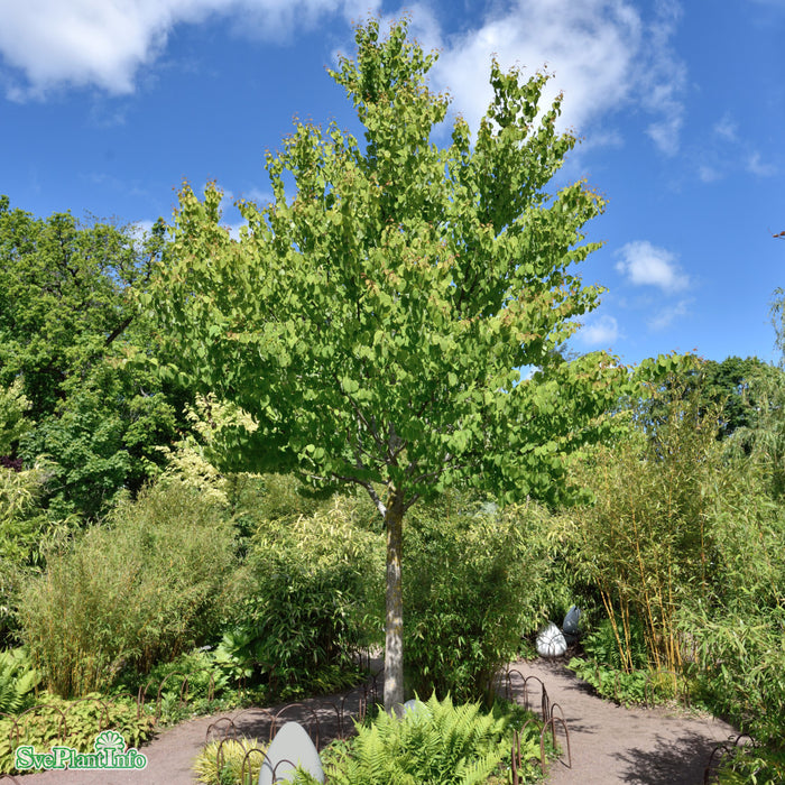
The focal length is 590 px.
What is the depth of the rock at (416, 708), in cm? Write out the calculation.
Endpoints: (402, 707), (426, 707)
True size: about 23.3 cm
Size in the image = 426 - 402 = 24 px
Depth = focal length * true size / size in the image = 590 * 23.3 / 24 = 572.8 cm
